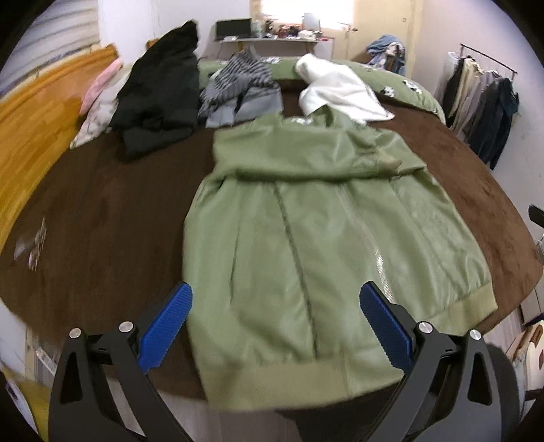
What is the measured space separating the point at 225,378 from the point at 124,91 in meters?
0.967

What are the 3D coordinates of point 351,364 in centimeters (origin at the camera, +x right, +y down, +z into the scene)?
(8.2, 14.6, 17.2)

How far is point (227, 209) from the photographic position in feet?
1.067

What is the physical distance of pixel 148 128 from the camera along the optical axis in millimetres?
543

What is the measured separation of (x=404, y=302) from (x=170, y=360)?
0.982ft

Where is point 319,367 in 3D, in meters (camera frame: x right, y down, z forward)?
(0.047, 0.144, 0.173)

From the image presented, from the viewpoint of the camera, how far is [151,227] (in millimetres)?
316

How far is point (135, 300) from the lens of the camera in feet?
0.757

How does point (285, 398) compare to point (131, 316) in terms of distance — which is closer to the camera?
point (285, 398)

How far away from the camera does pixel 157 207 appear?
1.146ft

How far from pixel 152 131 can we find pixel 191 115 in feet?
0.456

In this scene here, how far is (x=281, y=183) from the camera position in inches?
14.72

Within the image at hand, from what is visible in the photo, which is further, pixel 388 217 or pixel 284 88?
pixel 284 88

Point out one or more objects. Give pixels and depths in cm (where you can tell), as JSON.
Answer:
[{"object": "large olive-green jacket", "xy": [306, 245], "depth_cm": 28.0}, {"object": "white fleece", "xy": [340, 92], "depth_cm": 68.1}, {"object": "brown bed cover", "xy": [112, 218], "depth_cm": 33.0}, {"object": "wooden headboard", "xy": [37, 112]}, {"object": "striped grey garment", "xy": [238, 88], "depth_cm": 55.4}, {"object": "black garment", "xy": [160, 92], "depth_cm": 54.3}]

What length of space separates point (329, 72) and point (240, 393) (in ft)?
3.243

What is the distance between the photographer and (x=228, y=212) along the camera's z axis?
1.057 feet

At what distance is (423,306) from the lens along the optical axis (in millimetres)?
209

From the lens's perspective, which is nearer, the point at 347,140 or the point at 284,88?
the point at 347,140
